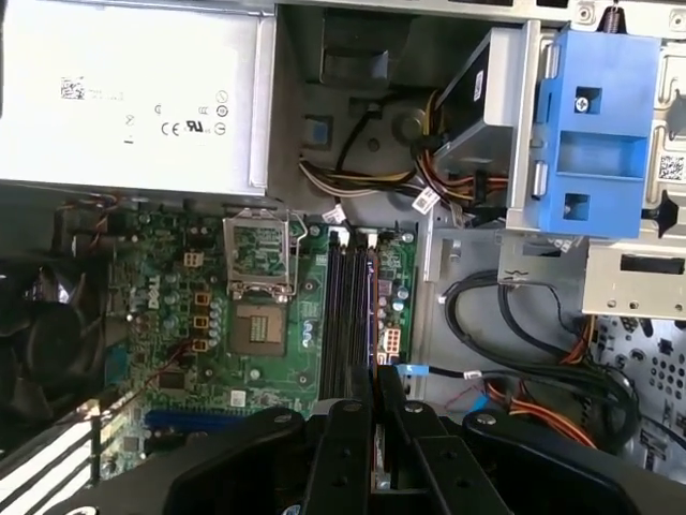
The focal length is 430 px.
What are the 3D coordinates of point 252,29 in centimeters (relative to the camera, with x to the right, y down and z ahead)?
(-3.9, -9.9, 17.8)

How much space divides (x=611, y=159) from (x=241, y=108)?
6.25 inches

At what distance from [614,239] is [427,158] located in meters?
0.13

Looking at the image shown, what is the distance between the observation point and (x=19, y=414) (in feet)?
0.69

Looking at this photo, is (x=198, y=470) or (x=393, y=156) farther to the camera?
(x=393, y=156)

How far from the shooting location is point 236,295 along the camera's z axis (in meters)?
0.33

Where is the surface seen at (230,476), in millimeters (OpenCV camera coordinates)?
(-25, 48, 93)

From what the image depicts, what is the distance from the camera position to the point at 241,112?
0.18 metres

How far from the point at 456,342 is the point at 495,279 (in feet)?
0.20

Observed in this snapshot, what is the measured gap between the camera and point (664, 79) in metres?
0.18

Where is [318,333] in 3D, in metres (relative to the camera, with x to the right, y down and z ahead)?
(-0.020, 0.055, 0.333)

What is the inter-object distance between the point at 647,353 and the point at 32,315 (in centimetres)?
36.8

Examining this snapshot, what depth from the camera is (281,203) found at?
247 millimetres

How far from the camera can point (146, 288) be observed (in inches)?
12.94

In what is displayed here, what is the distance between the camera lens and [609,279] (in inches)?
7.27

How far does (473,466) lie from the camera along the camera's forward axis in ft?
0.28

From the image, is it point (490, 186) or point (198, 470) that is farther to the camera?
point (490, 186)

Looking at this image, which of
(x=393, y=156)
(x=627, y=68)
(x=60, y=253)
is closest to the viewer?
(x=627, y=68)

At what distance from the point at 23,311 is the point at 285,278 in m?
0.16

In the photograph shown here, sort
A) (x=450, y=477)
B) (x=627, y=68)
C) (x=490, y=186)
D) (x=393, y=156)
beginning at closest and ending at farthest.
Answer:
(x=450, y=477)
(x=627, y=68)
(x=490, y=186)
(x=393, y=156)

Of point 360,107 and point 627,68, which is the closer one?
point 627,68

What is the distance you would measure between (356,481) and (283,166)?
18.1 cm

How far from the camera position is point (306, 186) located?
33.1 centimetres
